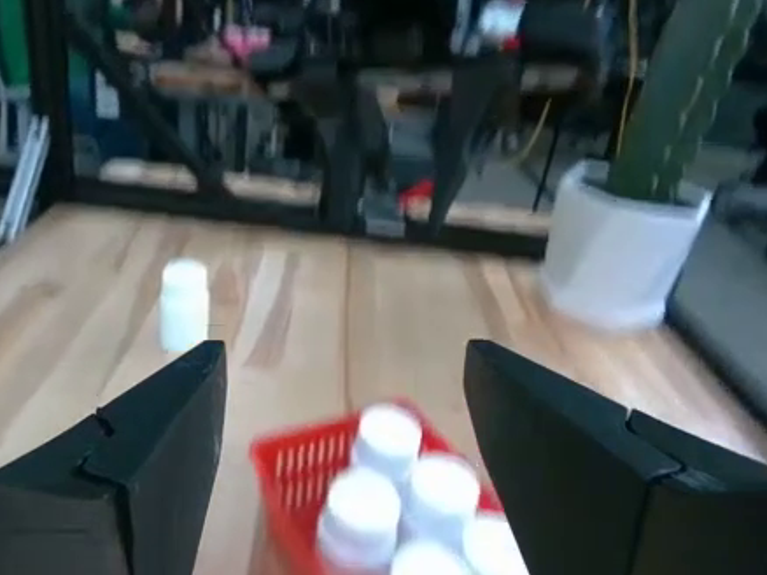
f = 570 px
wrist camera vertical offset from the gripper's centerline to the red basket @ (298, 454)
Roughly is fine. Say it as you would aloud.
six inches down
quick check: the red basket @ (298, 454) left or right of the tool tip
left
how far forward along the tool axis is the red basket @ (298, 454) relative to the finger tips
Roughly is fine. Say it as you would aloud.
seven inches
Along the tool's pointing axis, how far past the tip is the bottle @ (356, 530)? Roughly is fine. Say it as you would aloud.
four inches
